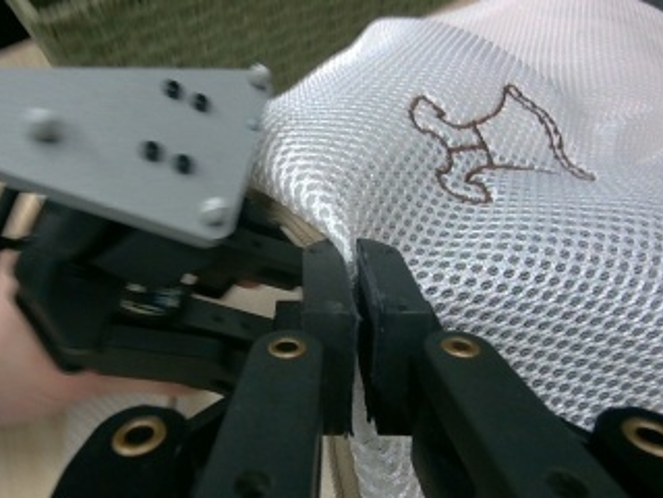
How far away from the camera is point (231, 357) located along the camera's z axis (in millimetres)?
148

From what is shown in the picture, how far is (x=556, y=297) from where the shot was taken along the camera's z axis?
11.7 cm

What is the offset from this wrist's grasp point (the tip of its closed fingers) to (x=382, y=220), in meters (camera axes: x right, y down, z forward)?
(0.012, -0.015, 0.019)

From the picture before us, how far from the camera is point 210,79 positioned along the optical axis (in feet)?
0.387

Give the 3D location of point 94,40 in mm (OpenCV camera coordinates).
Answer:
(-130, -114, 238)

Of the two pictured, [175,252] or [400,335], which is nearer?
[400,335]

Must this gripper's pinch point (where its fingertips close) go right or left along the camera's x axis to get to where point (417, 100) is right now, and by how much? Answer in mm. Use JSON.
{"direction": "right", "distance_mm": 30}

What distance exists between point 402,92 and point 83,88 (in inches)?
4.61

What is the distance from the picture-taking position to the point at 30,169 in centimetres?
7.9

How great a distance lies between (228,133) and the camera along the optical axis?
0.114m

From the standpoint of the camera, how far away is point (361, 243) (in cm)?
10.7

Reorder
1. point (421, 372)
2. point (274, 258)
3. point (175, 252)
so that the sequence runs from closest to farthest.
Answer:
point (421, 372), point (175, 252), point (274, 258)

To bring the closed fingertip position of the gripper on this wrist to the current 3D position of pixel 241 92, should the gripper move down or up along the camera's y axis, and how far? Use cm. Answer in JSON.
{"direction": "up", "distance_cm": 5.0}

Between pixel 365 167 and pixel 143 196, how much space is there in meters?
0.069

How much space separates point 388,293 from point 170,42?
25.4 cm

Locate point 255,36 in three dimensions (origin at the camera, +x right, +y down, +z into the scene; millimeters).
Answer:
(-52, -146, 306)

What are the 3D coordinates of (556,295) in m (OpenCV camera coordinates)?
(0.057, 0.012, 0.117)

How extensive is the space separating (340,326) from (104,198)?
5.3 cm

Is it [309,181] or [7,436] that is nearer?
[309,181]

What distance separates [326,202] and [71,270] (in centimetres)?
7.3

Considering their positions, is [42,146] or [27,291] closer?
[42,146]

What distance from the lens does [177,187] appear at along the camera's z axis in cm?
9.9

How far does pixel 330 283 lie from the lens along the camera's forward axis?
8.6 centimetres

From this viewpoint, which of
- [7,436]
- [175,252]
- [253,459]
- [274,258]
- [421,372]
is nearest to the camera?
[253,459]

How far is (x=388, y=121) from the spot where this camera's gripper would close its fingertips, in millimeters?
73

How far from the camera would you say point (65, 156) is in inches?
3.33

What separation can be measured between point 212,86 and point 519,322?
0.101 m
